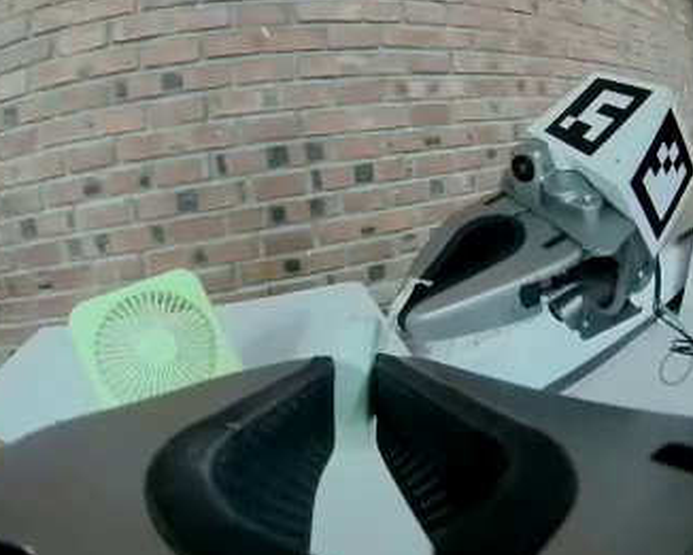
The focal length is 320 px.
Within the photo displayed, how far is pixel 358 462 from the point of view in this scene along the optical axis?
10.60 inches

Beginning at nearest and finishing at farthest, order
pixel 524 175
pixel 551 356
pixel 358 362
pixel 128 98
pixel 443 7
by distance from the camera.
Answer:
1. pixel 358 362
2. pixel 524 175
3. pixel 128 98
4. pixel 443 7
5. pixel 551 356

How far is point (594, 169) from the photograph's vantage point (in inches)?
5.04

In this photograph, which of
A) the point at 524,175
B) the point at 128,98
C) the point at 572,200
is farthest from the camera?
the point at 128,98

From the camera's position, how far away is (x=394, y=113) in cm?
62.7

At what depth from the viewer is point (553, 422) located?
0.060m

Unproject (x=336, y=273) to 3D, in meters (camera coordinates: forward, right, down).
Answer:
(0.738, -0.022, -0.009)

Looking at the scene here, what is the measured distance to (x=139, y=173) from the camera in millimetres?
540

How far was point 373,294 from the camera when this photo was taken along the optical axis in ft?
2.585

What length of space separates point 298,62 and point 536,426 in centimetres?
66.6

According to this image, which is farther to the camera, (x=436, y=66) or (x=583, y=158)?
(x=436, y=66)

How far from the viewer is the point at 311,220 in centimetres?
67.2

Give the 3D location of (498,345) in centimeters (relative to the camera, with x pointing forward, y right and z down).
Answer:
(99.4, 47.9, 23.1)

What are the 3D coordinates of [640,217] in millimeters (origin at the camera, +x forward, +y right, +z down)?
(122, 143, -21)

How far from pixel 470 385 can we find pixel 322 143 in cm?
61.2

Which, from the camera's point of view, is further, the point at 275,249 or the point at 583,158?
the point at 275,249

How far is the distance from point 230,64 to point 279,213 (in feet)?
1.036

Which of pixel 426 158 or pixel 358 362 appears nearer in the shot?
pixel 358 362

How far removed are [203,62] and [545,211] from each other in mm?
622

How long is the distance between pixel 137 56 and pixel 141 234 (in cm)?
35.4

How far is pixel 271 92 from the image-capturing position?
0.545 meters

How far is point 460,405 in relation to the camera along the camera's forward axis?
0.256ft

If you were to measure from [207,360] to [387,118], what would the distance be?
22.72 inches
